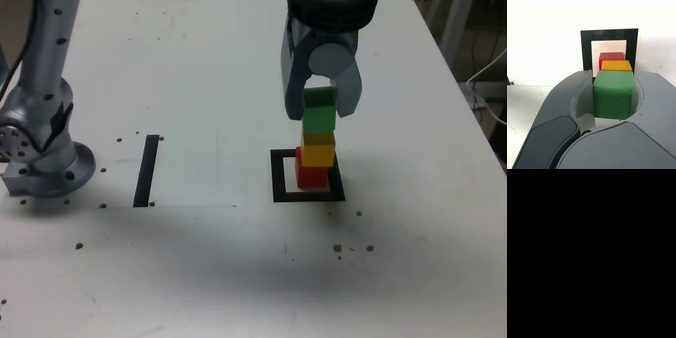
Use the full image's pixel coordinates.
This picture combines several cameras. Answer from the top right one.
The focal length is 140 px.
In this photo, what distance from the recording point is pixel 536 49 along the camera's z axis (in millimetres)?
263

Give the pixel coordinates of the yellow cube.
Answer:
(616, 65)

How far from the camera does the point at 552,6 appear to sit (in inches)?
8.85

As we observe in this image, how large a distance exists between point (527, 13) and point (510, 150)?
407 millimetres

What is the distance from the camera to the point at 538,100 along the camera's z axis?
31.9cm

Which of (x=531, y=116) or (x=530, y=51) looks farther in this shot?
(x=531, y=116)

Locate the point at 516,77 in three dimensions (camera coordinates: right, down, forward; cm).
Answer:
(-16.4, -1.5, 29.7)

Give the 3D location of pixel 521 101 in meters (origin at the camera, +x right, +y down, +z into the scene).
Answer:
(-0.168, 0.041, 0.327)

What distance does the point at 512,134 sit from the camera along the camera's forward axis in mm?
387

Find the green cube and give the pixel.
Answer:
(613, 94)

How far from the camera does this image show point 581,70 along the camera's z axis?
0.912 feet

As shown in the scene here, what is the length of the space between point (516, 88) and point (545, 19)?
16.9 centimetres

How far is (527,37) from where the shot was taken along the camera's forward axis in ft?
0.832

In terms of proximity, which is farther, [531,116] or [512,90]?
[531,116]

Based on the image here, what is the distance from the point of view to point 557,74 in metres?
0.282

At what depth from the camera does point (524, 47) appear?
0.863 ft

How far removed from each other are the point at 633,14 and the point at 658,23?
4.2cm

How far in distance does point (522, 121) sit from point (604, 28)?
307 mm

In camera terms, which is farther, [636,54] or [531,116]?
[531,116]

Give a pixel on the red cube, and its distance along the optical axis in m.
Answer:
[612, 56], 0.226 m
